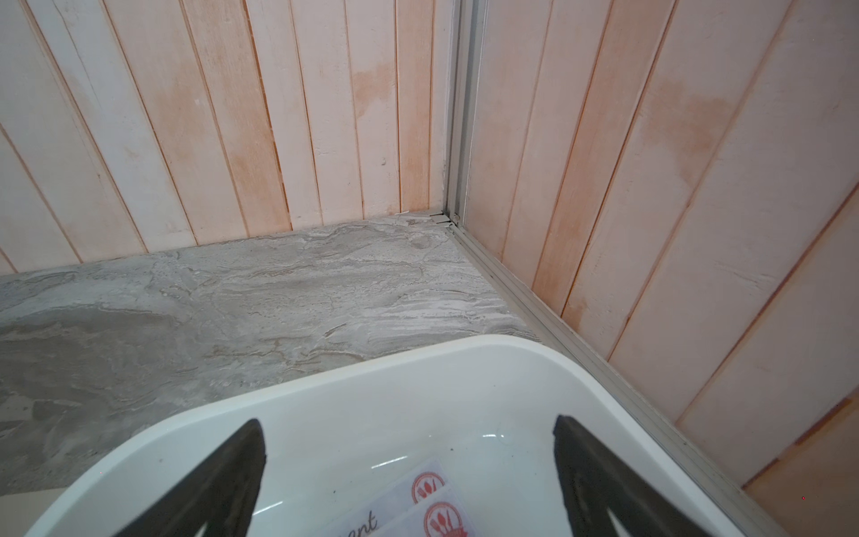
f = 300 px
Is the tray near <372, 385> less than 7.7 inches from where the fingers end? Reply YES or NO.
YES
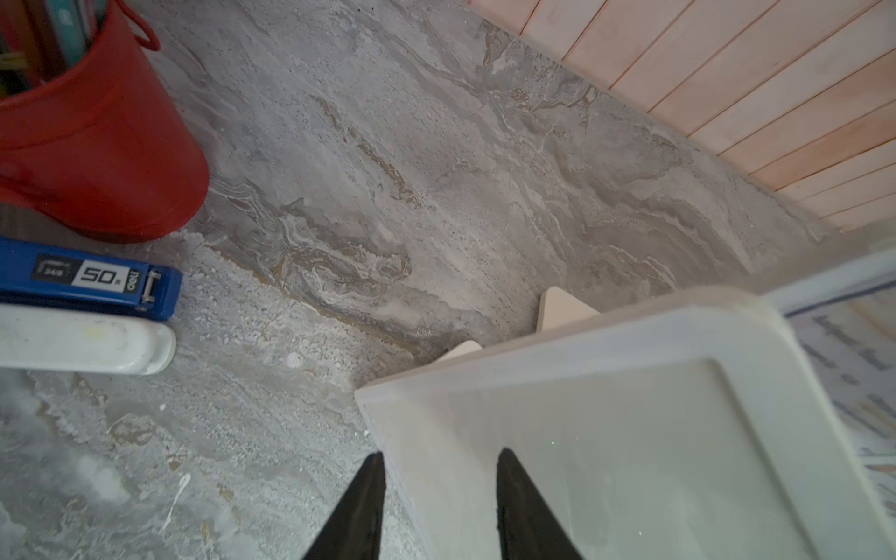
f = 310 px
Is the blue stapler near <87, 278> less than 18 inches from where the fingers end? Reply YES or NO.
YES
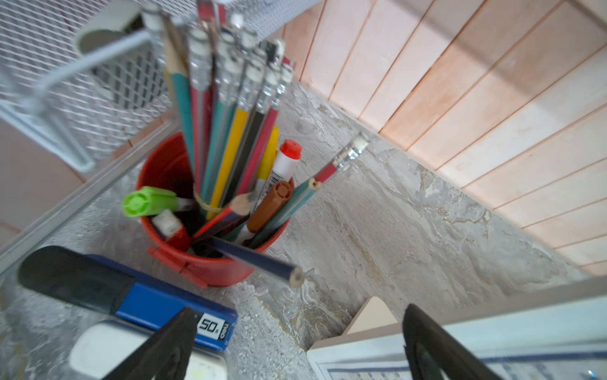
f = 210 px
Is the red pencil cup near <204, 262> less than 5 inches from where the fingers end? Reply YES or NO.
YES
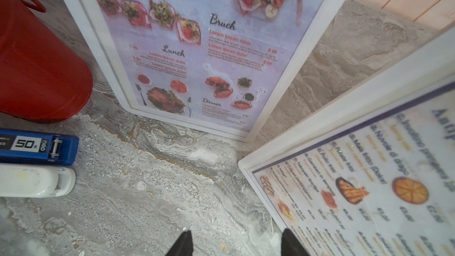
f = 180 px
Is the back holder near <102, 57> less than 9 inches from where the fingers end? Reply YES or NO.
YES
